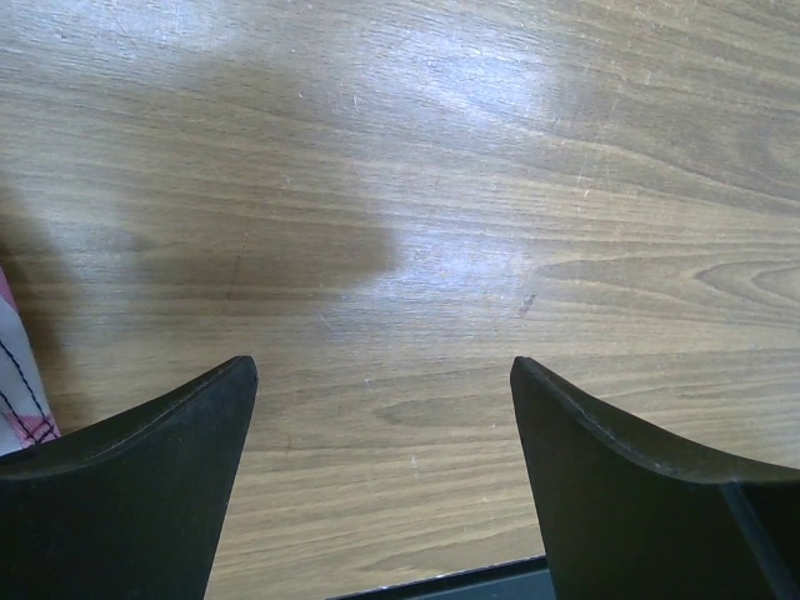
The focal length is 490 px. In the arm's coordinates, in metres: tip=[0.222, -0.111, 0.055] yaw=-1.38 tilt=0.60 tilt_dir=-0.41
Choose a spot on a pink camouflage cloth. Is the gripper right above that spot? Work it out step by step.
Pink camouflage cloth: pixel (26, 424)
Spot straight below the gripper: (345, 315)
Gap right in the image ≈ -0.099 m
Gap up in the image ≈ -0.008 m
Image right, in the arm's axes = (cos(yaw), sin(yaw)) = (cos(-1.38), sin(-1.38)) = (0.190, -0.982)
Image up, in the arm's axes = (-sin(yaw), cos(yaw)) = (0.982, 0.190)
Move = gap right · image right + gap up · image up = -0.099 · (0.190, -0.982) + (-0.008) · (0.982, 0.190) = (-0.027, 0.096) m
New position = tip + move = (0.222, -0.111) + (-0.027, 0.096) = (0.195, -0.015) m
Distance to move = √((-0.027)² + 0.096²) = 0.100 m
Lined up (within 0.02 m)? 0.100 ≥ 0.02, so no
